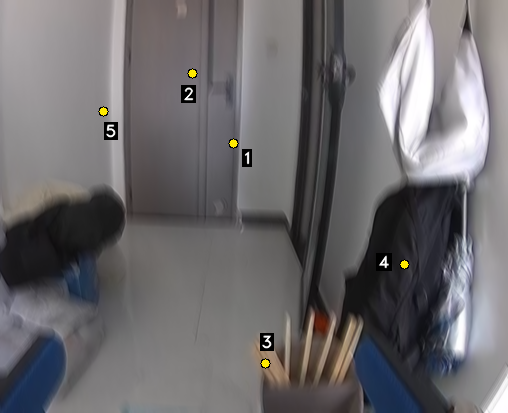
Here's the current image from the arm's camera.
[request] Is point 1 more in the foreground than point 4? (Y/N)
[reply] N
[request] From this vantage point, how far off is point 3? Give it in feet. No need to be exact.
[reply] Estimated at 1 ft.
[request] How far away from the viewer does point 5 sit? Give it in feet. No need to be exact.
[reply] The camera is 7 ft from point 5.
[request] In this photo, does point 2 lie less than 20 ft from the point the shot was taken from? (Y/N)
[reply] Y
